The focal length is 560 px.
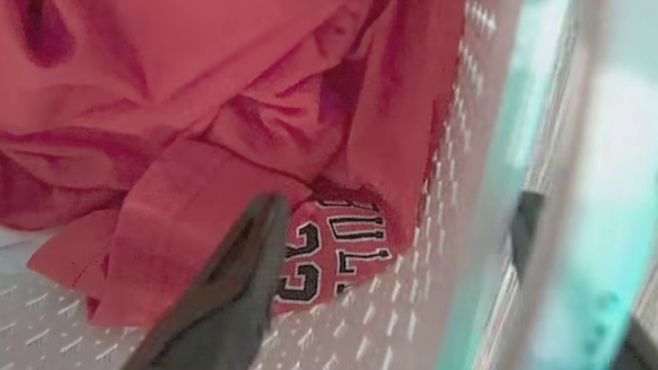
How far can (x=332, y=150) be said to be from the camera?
0.182 meters

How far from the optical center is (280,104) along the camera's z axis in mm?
171

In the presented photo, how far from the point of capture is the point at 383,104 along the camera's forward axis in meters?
0.170

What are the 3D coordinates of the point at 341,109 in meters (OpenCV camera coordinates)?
(0.004, -0.024, 0.178)

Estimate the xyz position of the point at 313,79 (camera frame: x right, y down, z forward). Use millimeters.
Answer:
(-5, -32, 170)

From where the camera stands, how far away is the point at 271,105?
0.173 metres

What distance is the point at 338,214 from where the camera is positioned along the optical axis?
0.183m

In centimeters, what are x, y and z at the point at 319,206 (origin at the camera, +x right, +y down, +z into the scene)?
(-0.3, 0.7, 18.4)

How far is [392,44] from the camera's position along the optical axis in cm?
16.6

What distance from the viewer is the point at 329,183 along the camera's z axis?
18.8 cm

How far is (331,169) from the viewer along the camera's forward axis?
187 millimetres

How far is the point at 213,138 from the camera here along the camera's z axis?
17.8cm
